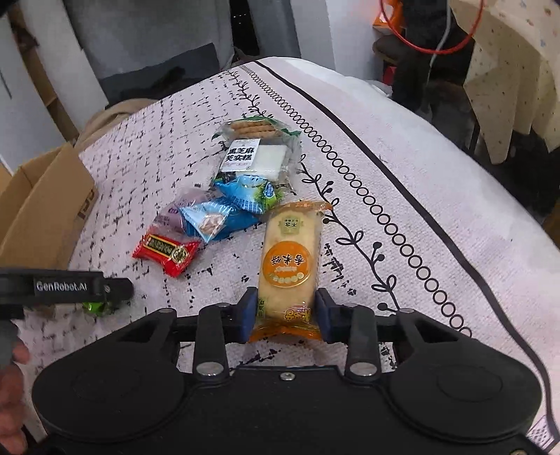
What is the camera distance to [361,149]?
0.233m

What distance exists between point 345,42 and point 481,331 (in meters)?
0.862

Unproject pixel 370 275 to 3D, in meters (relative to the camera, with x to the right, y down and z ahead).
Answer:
(0.054, 0.030, 0.164)

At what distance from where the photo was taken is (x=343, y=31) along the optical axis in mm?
635

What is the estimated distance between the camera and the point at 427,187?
19.3 centimetres

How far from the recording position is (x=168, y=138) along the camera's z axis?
327 millimetres

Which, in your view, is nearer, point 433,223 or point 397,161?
point 433,223

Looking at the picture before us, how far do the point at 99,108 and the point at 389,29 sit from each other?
1.767 m

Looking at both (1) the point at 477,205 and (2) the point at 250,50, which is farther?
(2) the point at 250,50

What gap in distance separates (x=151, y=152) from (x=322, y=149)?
23.9cm

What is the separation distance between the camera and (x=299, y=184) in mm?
223

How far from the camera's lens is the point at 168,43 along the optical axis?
52.53 inches

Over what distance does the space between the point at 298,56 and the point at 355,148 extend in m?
1.202

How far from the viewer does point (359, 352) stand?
0.210 ft

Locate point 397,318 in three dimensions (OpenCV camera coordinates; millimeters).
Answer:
(39, 32, 84)

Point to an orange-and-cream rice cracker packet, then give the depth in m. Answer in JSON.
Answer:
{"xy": [289, 259], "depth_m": 0.139}

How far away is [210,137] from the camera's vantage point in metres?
0.299

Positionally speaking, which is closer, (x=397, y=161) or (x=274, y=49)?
(x=397, y=161)
